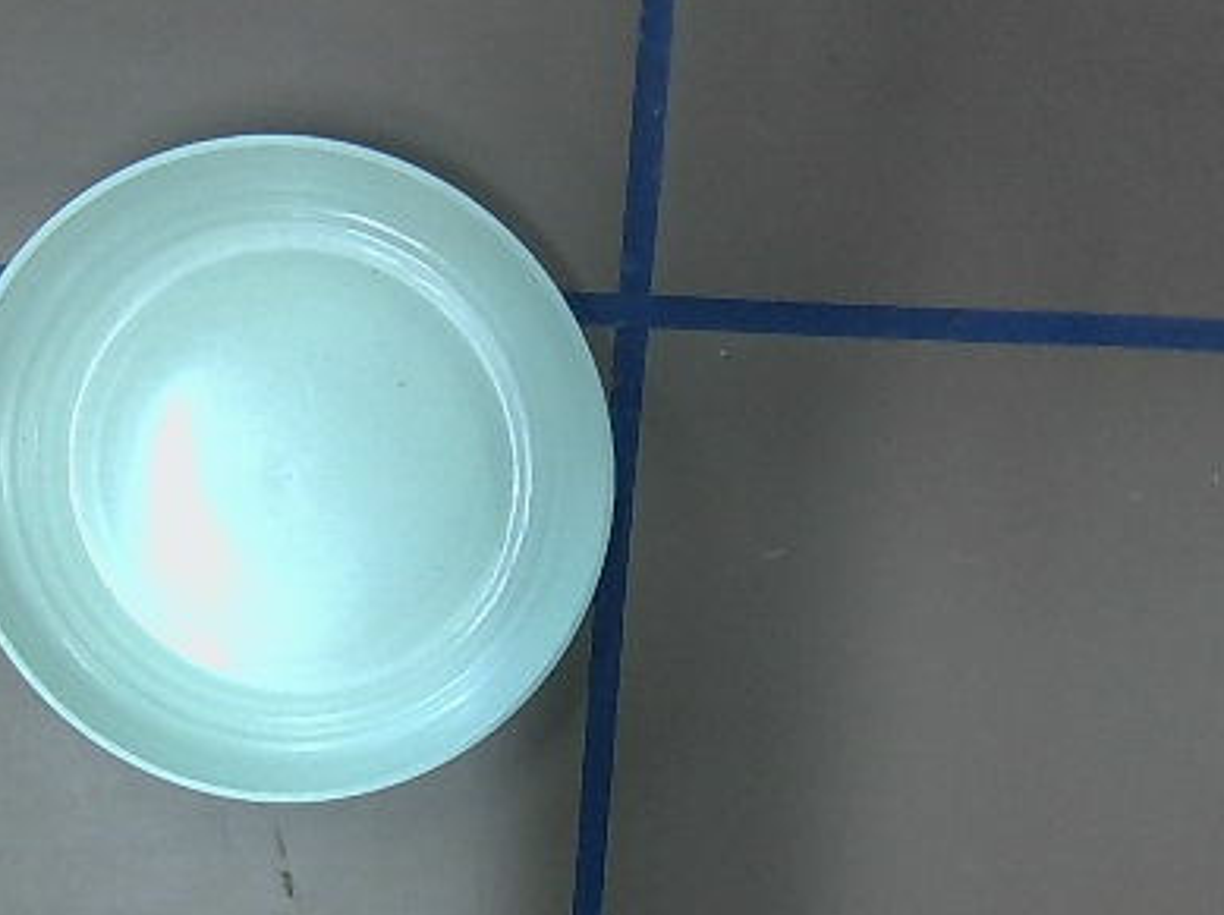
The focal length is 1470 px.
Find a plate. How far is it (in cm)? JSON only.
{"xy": [278, 470], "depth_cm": 45.2}
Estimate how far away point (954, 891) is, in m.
0.501
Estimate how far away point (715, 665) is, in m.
0.478
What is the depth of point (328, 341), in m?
0.443
